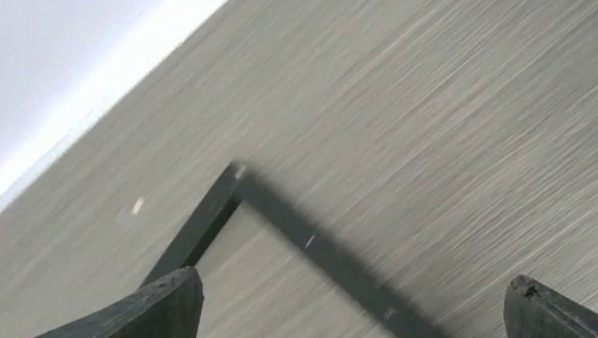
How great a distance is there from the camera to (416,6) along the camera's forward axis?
38.0 cm

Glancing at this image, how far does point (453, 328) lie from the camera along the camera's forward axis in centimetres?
29.4

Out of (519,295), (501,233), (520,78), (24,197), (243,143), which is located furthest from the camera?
(24,197)

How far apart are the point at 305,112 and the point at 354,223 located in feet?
0.320

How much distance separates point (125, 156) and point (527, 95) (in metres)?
0.332

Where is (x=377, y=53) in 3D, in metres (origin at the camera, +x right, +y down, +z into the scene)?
(0.058, -0.083, 0.383)

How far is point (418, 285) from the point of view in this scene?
1.027 feet

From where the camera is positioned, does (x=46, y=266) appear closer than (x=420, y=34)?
No

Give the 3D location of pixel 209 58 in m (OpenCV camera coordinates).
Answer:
(-0.073, -0.092, 0.462)

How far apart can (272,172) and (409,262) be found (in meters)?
0.128

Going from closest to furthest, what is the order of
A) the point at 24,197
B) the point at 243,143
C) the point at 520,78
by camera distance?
the point at 520,78, the point at 243,143, the point at 24,197

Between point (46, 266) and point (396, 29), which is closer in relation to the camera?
point (396, 29)

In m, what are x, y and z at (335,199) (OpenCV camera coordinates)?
(0.026, 0.021, 0.360)

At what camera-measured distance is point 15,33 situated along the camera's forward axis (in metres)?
0.449

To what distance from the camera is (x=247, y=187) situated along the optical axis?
0.393 m

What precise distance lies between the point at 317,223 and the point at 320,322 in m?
0.068

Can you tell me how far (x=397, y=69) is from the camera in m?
0.371

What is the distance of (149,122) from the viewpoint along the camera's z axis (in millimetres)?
472

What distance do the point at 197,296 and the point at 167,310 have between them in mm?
27

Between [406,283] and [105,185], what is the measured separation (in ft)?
0.942

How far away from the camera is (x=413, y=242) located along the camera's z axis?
323 mm

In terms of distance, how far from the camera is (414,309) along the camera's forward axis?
12.15 inches

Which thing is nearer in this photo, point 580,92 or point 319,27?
point 580,92
